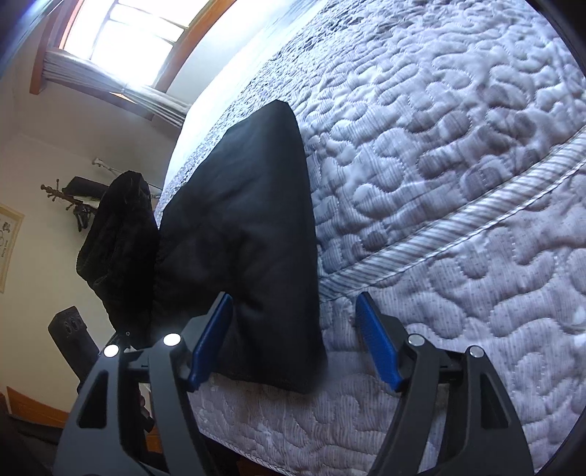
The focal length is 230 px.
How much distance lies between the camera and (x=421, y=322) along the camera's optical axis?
0.093m

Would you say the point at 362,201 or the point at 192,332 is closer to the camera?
the point at 192,332

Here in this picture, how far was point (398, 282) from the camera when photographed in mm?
108

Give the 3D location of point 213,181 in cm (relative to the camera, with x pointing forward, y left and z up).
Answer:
(17.7, 7.0, 5.2)

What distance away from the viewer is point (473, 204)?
8.2 centimetres

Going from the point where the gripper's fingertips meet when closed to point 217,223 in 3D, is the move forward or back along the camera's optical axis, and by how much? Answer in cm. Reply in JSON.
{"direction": "forward", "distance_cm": 3.2}

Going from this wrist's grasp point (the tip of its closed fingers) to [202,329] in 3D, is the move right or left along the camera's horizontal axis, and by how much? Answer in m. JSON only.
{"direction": "left", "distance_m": 0.041}

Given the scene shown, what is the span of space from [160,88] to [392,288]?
2.544 metres

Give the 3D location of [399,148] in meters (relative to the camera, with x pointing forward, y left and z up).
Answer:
(0.112, -0.060, 0.054)

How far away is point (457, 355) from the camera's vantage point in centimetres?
6.5

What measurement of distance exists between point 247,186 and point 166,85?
2394 millimetres

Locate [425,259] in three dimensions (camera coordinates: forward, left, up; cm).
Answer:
(9.9, -6.4, -0.8)

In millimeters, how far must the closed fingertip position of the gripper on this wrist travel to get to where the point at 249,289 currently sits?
31

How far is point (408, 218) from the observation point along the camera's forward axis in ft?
0.351

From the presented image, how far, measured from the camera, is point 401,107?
4.40 inches

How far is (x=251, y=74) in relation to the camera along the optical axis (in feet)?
1.881

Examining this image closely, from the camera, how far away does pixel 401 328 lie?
0.081m

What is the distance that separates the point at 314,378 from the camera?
11.8 centimetres

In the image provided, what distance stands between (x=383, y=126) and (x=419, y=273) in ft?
0.299

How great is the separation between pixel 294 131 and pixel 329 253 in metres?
0.096

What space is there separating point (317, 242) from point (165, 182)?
1150 mm

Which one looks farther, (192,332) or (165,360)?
(192,332)

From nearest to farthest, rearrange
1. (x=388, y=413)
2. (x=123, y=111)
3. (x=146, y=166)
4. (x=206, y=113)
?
(x=388, y=413)
(x=206, y=113)
(x=123, y=111)
(x=146, y=166)

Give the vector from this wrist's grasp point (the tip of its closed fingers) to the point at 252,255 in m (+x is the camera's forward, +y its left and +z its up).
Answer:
(0.006, 0.028, 0.029)

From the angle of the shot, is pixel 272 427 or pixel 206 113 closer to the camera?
pixel 272 427

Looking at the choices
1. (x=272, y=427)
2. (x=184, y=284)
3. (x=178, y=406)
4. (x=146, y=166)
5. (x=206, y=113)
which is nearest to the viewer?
(x=178, y=406)
